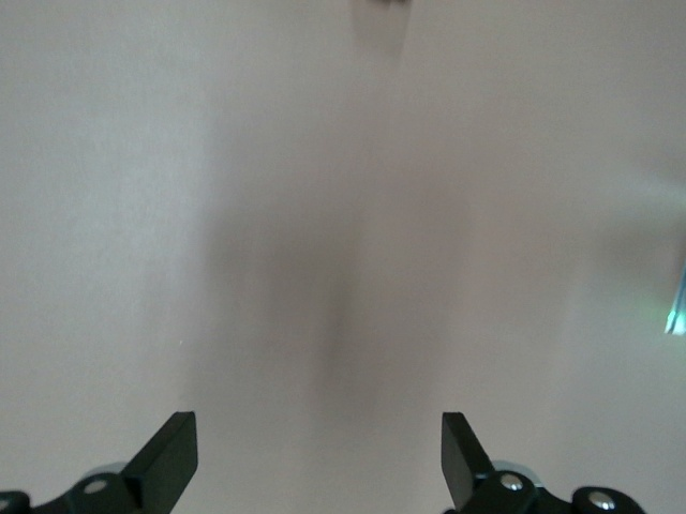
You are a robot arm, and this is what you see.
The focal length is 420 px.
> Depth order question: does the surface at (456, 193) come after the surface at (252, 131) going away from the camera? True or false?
True
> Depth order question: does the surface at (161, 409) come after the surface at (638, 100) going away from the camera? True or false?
False
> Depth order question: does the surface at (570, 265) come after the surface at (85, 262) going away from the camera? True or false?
True
